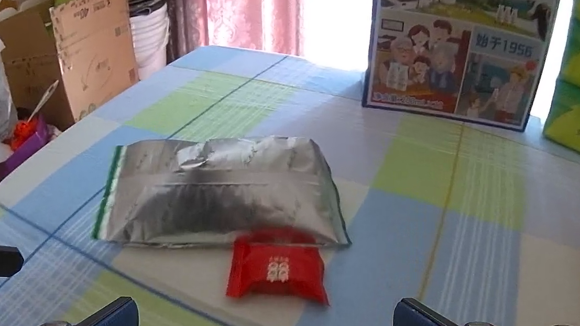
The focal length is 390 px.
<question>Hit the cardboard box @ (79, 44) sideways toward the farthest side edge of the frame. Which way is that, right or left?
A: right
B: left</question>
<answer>A: right</answer>
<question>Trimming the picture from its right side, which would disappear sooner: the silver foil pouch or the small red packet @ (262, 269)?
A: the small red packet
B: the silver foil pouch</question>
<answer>A: the small red packet</answer>
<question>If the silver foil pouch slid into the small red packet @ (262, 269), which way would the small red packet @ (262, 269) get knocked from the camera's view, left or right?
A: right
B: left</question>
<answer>A: right</answer>
